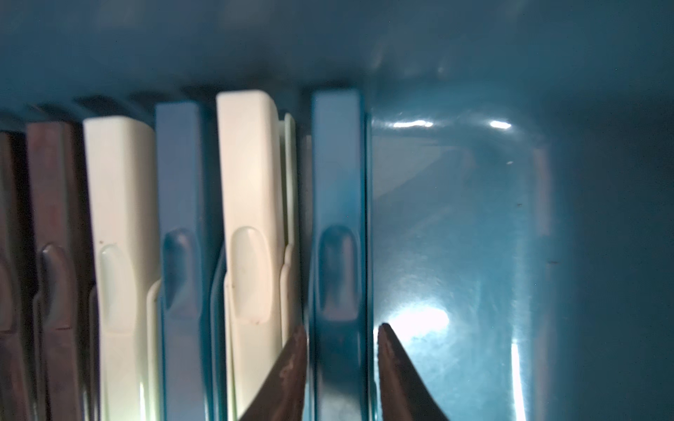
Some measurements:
* **depth to the surface at x=517, y=332:** 12.3 centimeters
* **the surface at x=517, y=332 → the surface at x=117, y=322 length:** 18.9 centimeters
* **closer: the surface at x=79, y=268 or the surface at x=300, y=392:** the surface at x=300, y=392
* **the surface at x=191, y=221 distance to camera:** 9.6 centimeters
* **how much farther the surface at x=531, y=268 is than the surface at x=249, y=165:** 2.7 centimeters
* **viewer distance to the surface at x=117, y=322:** 10.0 centimeters
* **the surface at x=531, y=268 to the surface at x=249, y=165 straight line:** 14.2 centimeters
* **point-to-point distance the surface at x=191, y=221–the surface at x=79, y=268:** 5.8 centimeters
